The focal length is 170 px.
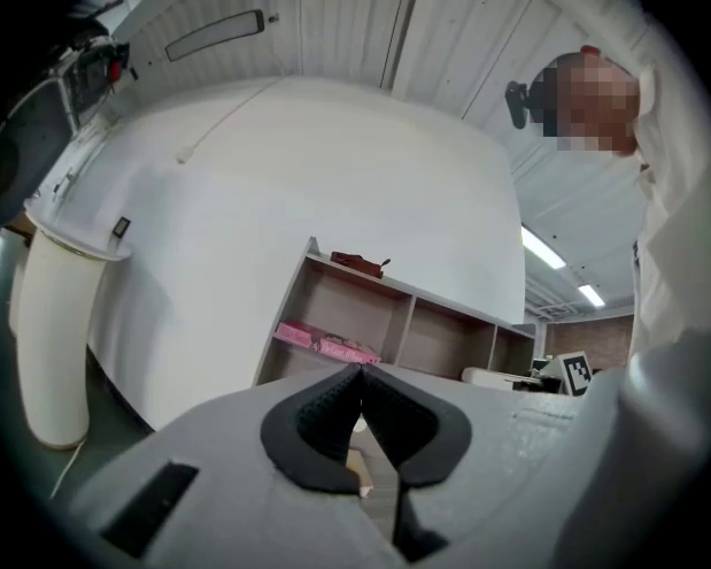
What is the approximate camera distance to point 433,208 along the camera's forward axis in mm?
694

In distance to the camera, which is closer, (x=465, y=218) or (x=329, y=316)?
(x=329, y=316)

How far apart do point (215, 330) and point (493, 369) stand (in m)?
1.054

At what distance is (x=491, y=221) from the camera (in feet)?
2.407

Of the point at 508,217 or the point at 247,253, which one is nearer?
the point at 247,253

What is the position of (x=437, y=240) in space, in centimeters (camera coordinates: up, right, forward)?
(18.0, 33.6, 66.1)

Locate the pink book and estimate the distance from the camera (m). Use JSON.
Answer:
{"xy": [326, 341], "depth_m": 0.371}

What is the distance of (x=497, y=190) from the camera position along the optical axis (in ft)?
2.641

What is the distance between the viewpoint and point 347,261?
443mm

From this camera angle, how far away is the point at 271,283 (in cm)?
55.4

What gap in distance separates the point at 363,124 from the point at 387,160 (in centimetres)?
33.5

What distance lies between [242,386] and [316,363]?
27.3 cm

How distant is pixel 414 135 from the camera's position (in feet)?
2.646

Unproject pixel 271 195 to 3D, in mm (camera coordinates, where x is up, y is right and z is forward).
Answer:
(360, -344, 624)

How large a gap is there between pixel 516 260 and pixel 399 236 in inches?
26.93

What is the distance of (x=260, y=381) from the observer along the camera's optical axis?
37.7 centimetres

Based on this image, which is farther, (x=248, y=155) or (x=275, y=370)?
(x=248, y=155)

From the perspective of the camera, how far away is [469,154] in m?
0.845
